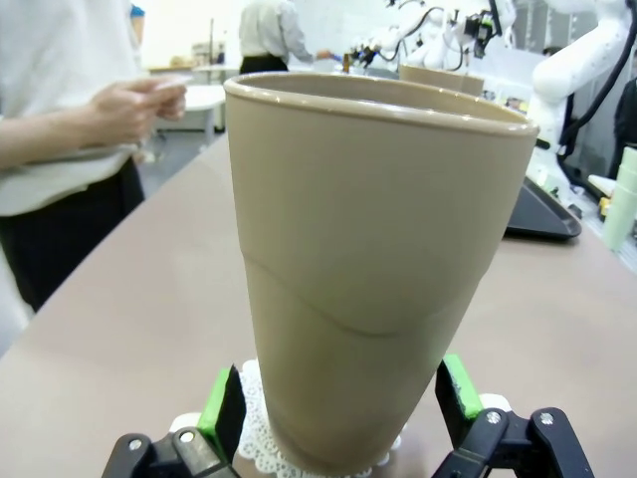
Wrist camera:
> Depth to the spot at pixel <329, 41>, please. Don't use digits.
Four hundred sixty-three centimetres
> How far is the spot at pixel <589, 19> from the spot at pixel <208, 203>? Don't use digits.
Four hundred fifty-six centimetres
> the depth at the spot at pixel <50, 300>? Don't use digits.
Twenty-three centimetres
